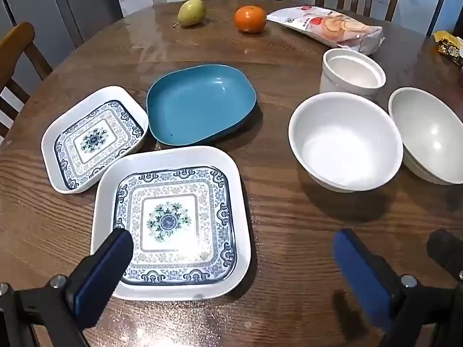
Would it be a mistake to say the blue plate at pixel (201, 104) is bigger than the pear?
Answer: no
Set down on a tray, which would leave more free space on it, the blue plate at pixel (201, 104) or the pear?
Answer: the pear
